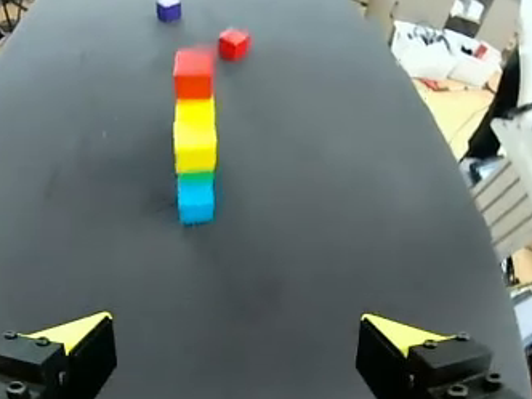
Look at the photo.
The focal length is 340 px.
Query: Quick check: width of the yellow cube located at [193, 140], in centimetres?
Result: 3 cm
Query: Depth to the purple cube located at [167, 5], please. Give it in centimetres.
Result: 47 cm
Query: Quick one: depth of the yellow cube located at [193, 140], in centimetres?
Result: 25 cm
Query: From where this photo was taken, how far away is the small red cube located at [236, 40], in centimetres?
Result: 43 cm
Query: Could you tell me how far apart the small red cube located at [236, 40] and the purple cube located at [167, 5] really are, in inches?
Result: 6 in
